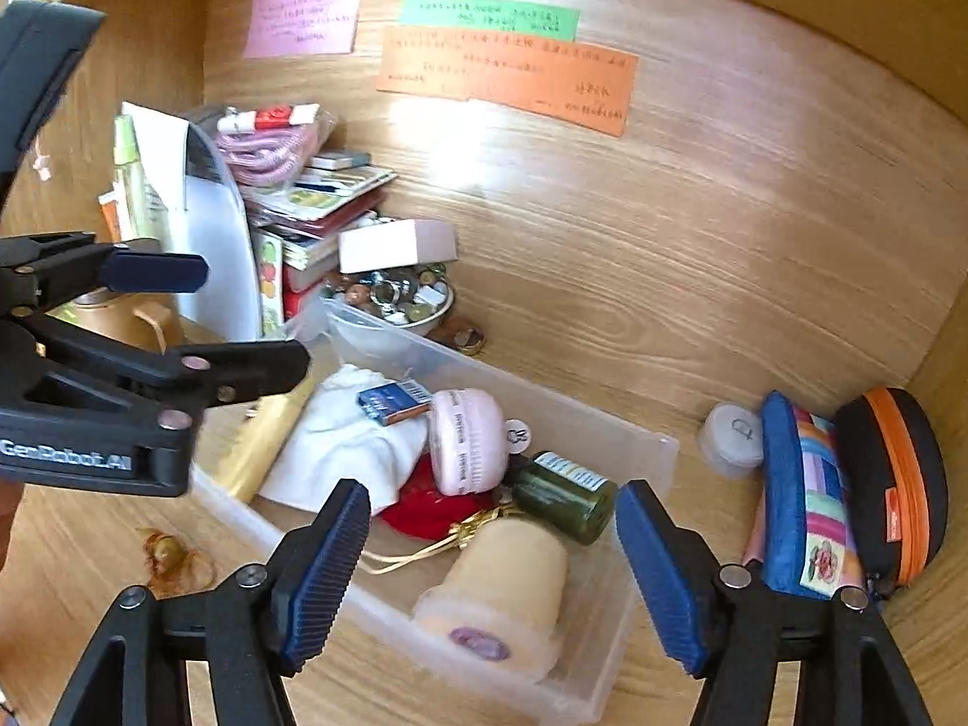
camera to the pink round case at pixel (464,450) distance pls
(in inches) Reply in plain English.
The distance from the camera to the pink round case at pixel (464,450) is 9.0 in.
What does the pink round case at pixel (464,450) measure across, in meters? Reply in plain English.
For the pink round case at pixel (464,450), the width is 0.042 m.
